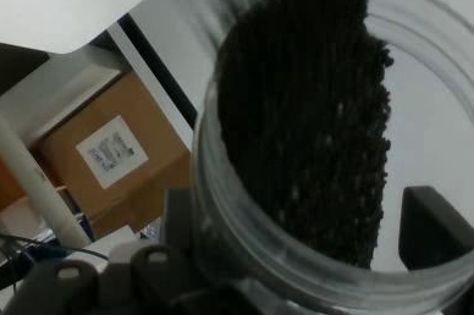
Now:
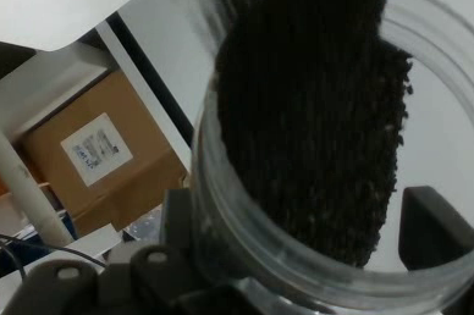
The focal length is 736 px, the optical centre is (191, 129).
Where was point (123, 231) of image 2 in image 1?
[141, 232]
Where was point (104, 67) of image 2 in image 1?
[117, 70]
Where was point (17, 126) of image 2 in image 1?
[33, 130]
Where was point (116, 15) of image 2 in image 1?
[128, 16]
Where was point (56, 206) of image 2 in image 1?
[74, 210]
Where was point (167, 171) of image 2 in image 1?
[182, 172]
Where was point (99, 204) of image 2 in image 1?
[116, 206]
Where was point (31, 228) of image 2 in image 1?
[49, 232]
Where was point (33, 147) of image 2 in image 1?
[49, 151]
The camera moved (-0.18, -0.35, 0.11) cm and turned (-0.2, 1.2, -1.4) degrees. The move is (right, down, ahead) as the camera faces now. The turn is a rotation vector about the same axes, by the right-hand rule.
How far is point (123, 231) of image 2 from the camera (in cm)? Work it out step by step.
Same point in image 1: (141, 232)
Lens distortion: small
Corrected for the turn = (141, 232) rotated by (0.2, -1.2, 1.4) degrees = (123, 228)
Disparity in y = 228 - 231 = -3 px, too small to triangulate
Depth ≈ 129.1 cm
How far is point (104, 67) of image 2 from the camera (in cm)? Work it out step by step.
Same point in image 1: (117, 70)
Lens distortion: small
Corrected for the turn = (117, 70) rotated by (0.2, -1.2, 1.4) degrees = (103, 65)
Disparity in y = 65 - 67 = -2 px, too small to triangulate
Depth ≈ 124.9 cm
